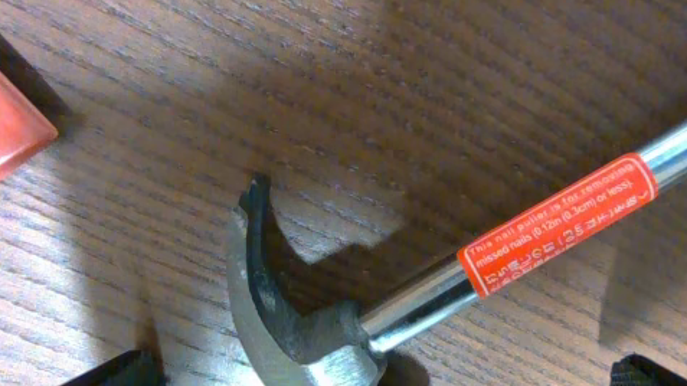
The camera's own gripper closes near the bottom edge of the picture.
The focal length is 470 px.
the hammer in-plane gripper correction: 1.1 centimetres to the left and 1.4 centimetres up
camera range to the hammer: 8.2 centimetres
